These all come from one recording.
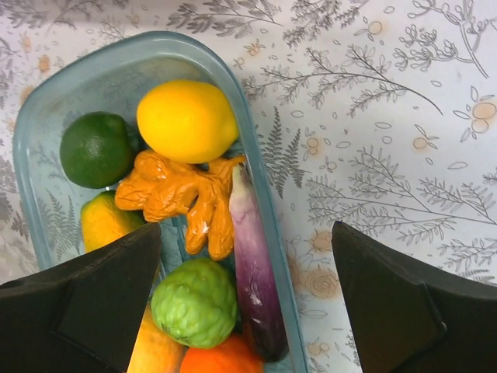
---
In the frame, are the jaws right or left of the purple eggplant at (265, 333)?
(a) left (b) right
a
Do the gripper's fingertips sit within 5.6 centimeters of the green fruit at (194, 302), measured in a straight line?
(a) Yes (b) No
b
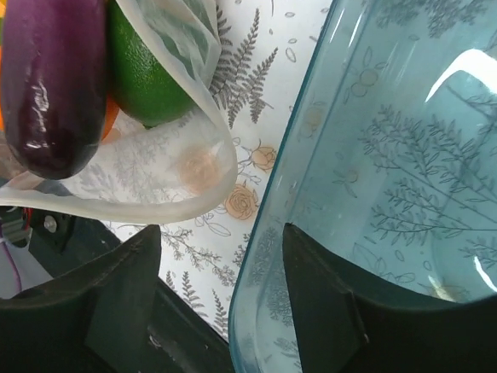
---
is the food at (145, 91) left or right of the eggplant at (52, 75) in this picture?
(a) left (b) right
b
